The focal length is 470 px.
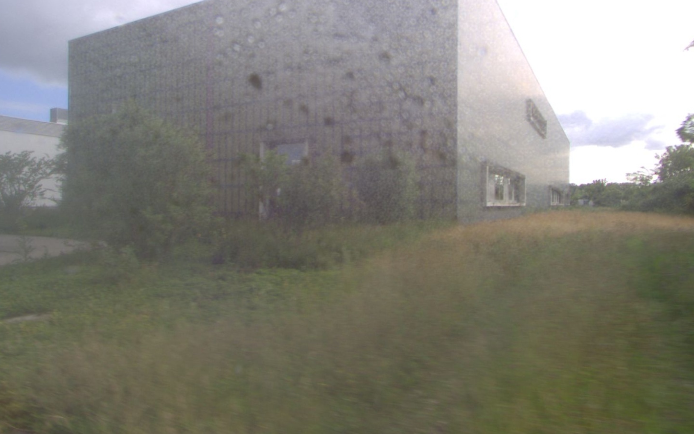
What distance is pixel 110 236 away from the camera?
27.1 feet

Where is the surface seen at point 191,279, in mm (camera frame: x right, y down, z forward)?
(-2545, 986, 7580)

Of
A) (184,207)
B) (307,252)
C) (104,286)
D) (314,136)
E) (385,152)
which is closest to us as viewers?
(104,286)

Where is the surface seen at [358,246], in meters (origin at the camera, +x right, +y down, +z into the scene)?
(0.19, 0.51, 8.78)

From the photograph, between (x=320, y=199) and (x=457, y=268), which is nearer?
(x=457, y=268)

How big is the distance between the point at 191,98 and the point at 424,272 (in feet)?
60.6

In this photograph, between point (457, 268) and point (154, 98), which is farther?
point (154, 98)

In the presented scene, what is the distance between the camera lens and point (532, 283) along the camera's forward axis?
828cm

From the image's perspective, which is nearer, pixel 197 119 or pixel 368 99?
pixel 368 99

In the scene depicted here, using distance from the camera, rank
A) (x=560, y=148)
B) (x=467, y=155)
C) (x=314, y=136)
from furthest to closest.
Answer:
(x=560, y=148), (x=314, y=136), (x=467, y=155)

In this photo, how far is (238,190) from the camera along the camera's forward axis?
20866 mm

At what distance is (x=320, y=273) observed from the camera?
23.7 ft

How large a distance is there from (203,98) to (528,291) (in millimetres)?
18296

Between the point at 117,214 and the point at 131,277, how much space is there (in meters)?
1.84

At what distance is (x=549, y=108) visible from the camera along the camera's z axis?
147ft

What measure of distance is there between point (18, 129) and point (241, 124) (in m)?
34.0

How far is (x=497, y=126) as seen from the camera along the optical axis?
74.6 ft

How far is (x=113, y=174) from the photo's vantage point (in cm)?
832

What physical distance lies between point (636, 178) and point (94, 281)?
72.9 metres

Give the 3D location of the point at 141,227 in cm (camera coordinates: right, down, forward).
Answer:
(-412, 21, 913)

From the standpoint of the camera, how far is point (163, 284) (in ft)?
22.7

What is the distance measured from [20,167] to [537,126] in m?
32.8

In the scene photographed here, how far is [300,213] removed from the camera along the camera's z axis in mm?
9189
